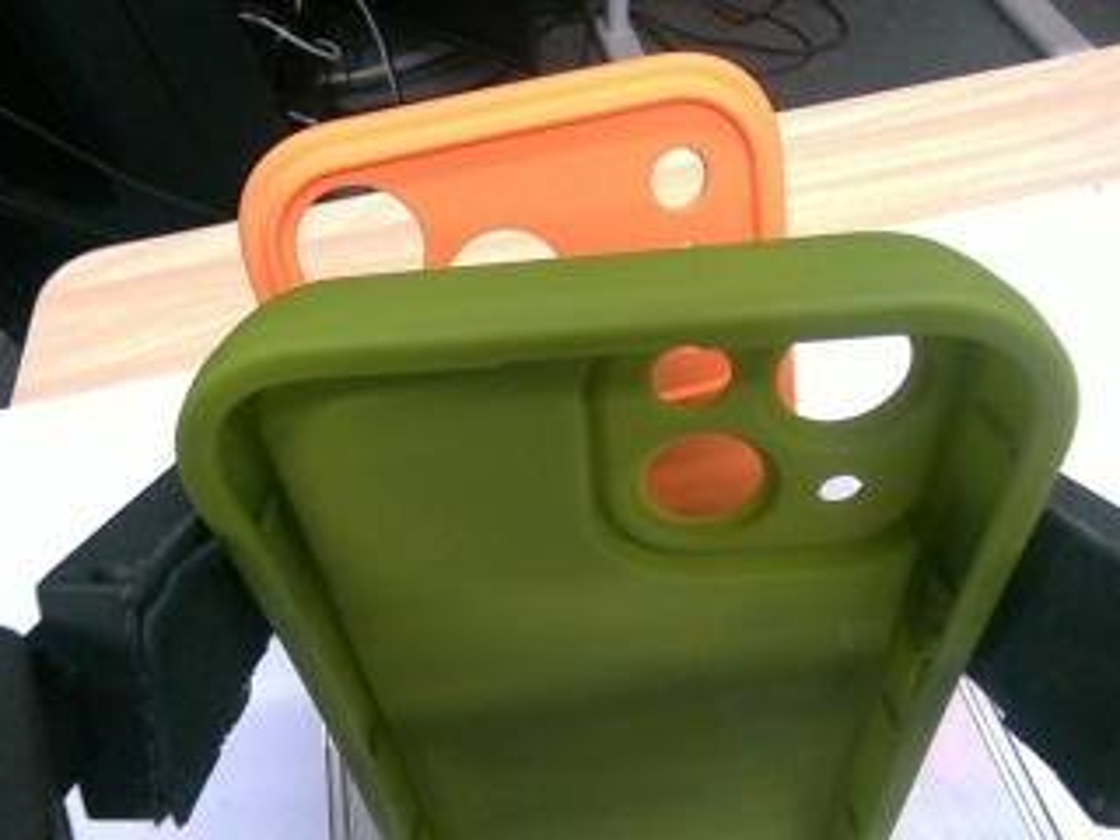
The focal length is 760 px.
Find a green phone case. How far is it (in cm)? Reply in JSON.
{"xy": [614, 593], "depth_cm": 8.5}
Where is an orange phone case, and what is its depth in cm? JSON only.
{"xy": [526, 166], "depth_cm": 10.0}
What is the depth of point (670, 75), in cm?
9.6
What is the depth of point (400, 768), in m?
0.103
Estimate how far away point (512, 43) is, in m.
1.321
